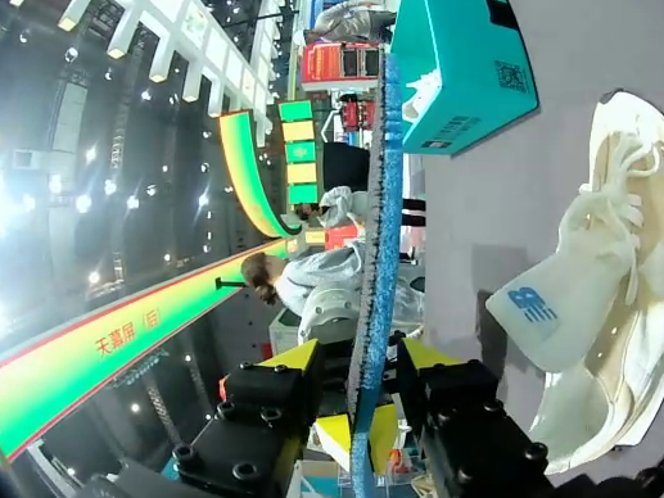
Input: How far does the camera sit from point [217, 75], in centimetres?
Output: around 590.4cm
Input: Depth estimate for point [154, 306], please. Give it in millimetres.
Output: around 4970mm
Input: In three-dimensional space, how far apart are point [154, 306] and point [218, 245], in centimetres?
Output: around 284.8cm
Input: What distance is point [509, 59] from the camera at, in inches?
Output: around 8.8in
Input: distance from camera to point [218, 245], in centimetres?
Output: around 740.3cm
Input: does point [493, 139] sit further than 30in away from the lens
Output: no
